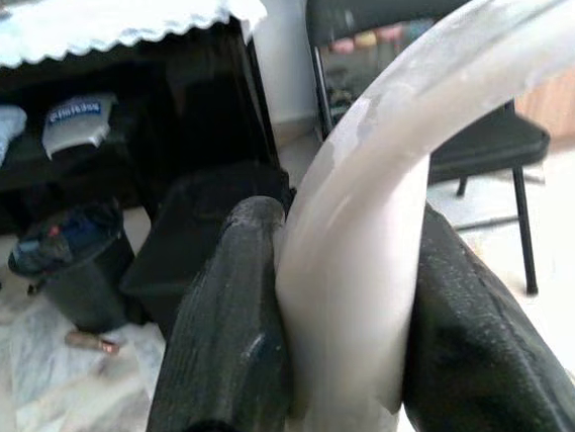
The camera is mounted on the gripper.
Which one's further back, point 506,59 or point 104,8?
point 104,8
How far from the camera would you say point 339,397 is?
about 6.5 cm
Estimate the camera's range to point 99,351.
about 103.5 cm
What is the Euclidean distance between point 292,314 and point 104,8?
about 107.4 cm
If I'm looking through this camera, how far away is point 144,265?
about 90.8 cm
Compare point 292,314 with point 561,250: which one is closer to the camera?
point 292,314
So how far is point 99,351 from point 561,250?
about 123.5 cm
